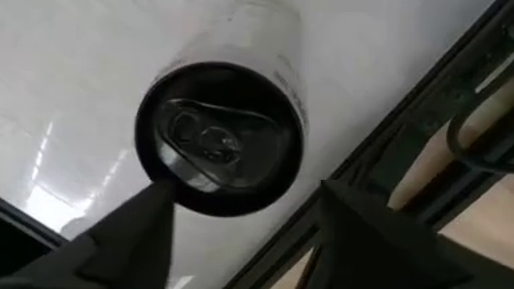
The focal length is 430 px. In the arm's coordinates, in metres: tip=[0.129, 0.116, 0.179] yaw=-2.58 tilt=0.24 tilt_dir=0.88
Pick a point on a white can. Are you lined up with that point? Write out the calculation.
White can: at (223, 112)
Spot straight below the gripper: (269, 127)
Error right in the picture ≈ -0.015 m
Error up in the picture ≈ 0.004 m
Picture right, in the arm's axes = (cos(yaw), sin(yaw)) = (cos(-2.58), sin(-2.58)) = (-0.846, -0.533)
Picture up, in the arm's axes = (-sin(yaw), cos(yaw)) = (0.533, -0.846)
Move = error right × picture right + error up × picture up = -0.015 × (-0.846, -0.533) + 0.004 × (0.533, -0.846) = (0.015, 0.005) m
New position = tip + move = (0.129, 0.116) + (0.015, 0.005) = (0.144, 0.121) m
Length of the move = √(0.015² + 0.005²) = 0.016 m
Lined up (within 0.02 m)? 0.016 < 0.02, so yes
